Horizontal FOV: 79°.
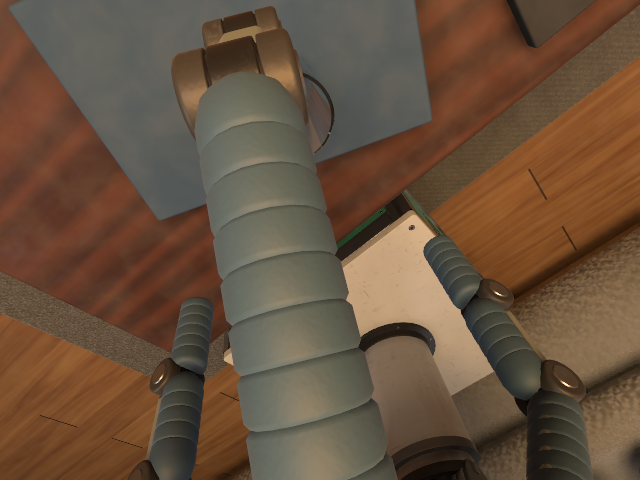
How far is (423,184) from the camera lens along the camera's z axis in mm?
973

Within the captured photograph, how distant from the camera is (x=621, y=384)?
3.176 ft

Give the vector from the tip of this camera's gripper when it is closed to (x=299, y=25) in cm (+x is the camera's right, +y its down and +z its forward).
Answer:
(-1.0, -17.9, 16.7)

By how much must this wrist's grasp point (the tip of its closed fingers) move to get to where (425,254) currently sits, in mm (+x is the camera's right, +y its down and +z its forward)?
(60, 17, 17)

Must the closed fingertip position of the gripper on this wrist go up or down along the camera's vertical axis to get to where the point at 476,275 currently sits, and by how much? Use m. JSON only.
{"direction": "down", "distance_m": 0.025}

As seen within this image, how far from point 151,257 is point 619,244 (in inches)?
47.39

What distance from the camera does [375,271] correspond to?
2.332 ft

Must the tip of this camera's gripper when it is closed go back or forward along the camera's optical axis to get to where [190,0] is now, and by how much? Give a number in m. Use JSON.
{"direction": "forward", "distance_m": 0.146}

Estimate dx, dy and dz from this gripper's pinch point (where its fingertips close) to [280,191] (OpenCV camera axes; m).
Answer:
(0.004, 0.004, -0.129)

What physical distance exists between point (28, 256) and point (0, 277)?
0.656 m

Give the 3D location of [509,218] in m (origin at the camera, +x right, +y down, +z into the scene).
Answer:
(0.534, -0.061, 1.100)

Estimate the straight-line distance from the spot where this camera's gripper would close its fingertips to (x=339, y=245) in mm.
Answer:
577

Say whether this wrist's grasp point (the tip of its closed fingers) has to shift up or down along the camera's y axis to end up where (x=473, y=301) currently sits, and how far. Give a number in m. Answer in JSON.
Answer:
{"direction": "down", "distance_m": 0.035}

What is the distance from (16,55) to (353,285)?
0.560 metres

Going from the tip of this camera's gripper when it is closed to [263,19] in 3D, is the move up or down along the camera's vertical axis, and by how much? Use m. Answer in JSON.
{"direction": "up", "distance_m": 0.041}

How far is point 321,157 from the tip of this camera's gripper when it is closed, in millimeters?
255

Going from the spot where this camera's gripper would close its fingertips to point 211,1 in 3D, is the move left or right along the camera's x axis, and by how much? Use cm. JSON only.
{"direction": "left", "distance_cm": 8.2}

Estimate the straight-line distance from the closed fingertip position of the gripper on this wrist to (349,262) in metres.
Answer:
0.522

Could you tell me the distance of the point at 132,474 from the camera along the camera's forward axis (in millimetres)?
133

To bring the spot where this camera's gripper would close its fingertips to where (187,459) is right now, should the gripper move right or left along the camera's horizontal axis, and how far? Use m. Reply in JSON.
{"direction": "left", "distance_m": 0.037}
